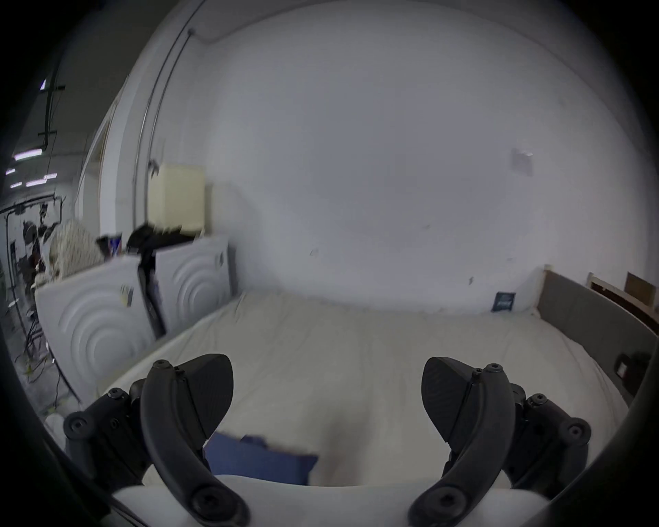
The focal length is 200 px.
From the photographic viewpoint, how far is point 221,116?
0.792 metres

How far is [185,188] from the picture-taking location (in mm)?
898

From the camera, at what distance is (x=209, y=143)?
0.834 m

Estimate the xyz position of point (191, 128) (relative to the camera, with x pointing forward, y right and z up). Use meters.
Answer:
(0.794, -0.845, 0.826)

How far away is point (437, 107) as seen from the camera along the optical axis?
625 millimetres

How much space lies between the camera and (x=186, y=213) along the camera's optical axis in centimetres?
94.3

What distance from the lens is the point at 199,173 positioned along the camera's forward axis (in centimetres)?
89.1

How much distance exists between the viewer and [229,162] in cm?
85.5

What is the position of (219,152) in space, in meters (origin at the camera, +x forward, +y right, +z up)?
(0.848, -0.604, 0.615)

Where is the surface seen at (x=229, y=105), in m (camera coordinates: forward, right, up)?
(0.774, -0.575, 0.915)

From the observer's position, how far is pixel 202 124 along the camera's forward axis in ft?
2.616

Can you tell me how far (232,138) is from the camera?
0.820 meters
